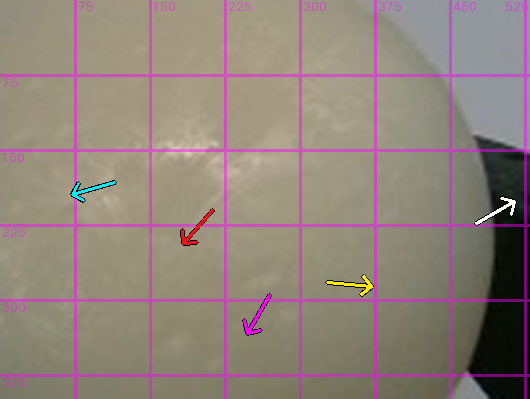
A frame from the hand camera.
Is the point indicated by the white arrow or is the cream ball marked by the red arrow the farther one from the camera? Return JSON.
{"value": "point indicated by the white arrow"}
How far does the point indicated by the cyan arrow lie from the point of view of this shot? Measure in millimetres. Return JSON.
{"value_mm": 69}
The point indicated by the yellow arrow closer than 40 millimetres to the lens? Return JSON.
{"value": false}
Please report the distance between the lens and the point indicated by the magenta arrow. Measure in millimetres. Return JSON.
{"value_mm": 69}
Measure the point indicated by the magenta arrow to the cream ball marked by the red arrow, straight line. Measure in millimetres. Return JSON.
{"value_mm": 9}
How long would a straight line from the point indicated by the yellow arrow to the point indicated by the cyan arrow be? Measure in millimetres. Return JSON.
{"value_mm": 28}
